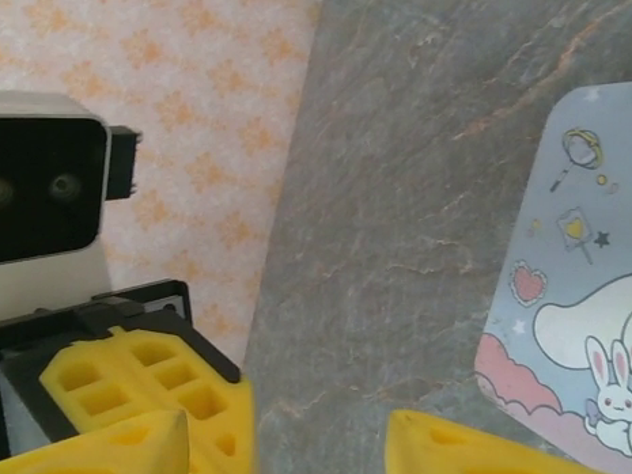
The distance between the lens and the surface at [628, 307] is 17 centimeters.
Looking through the camera, the surface at [148, 325] is about 15 centimeters away.
The surface at [18, 162] sits 13 centimeters from the camera.
The distance between the camera and the surface at [68, 163] comes out to 14 centimeters.
